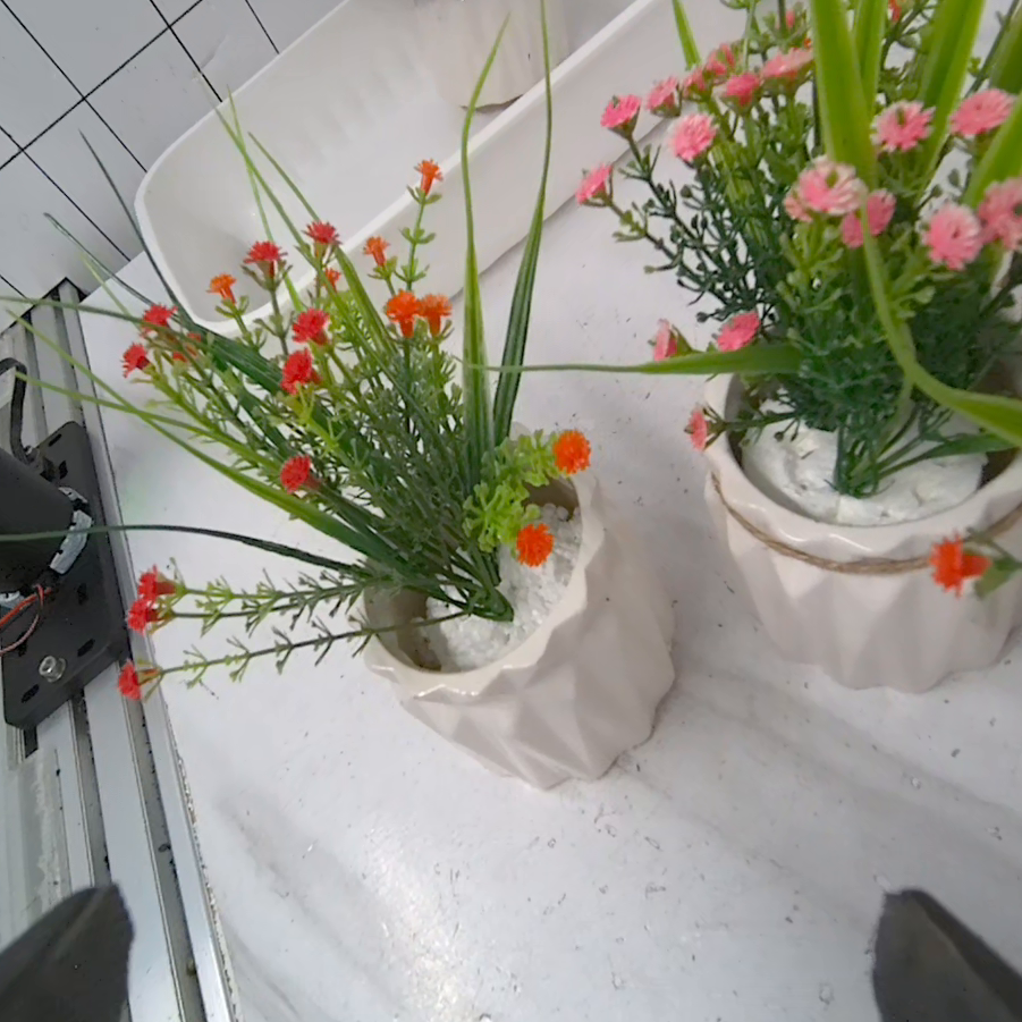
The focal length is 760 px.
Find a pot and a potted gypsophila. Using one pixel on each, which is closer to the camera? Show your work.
Pot: pixel (546, 711), depth ≈ 21.3 cm
Potted gypsophila: pixel (841, 196), depth ≈ 13.0 cm
Comparison: 13.0 < 21.3
Closer to the camera: potted gypsophila
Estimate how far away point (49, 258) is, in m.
0.64
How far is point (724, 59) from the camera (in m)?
0.18
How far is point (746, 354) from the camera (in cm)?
16.7
